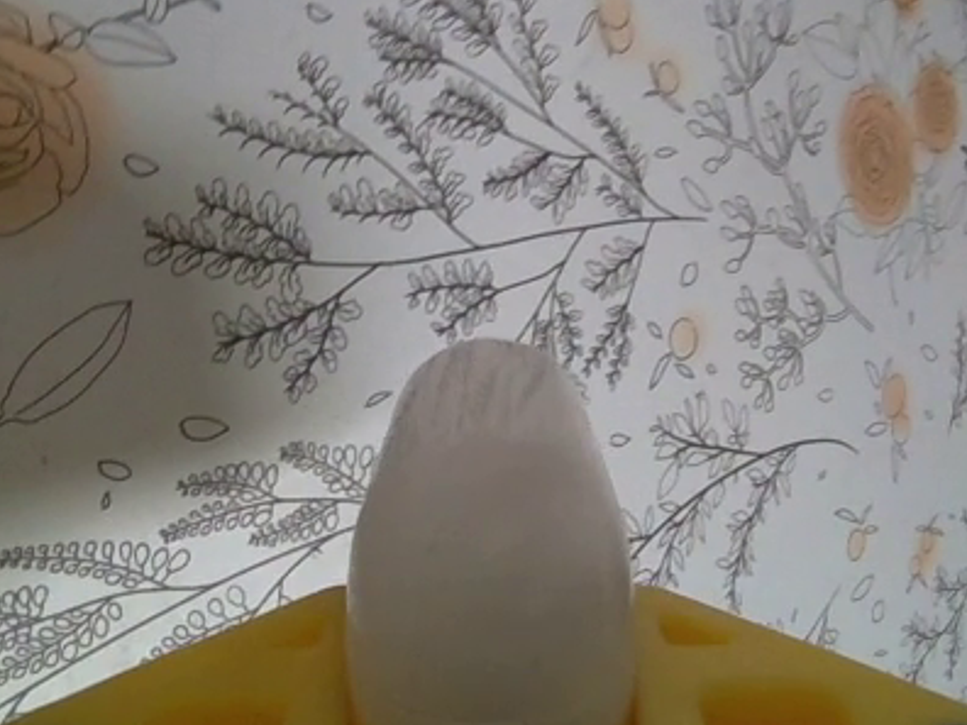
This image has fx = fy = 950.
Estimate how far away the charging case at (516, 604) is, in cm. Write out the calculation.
Physical size: about 2.0 cm
Edge pixels: (347, 604), (633, 604)
Size in pixels = 633 - 347 = 286 px
Distance from the camera = focal length * physical size / size in pixels = 950 * 2.0 / 286 = 6.6 cm
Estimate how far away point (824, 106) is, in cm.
23.9
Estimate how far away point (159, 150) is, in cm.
12.9
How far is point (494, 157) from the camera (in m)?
0.17
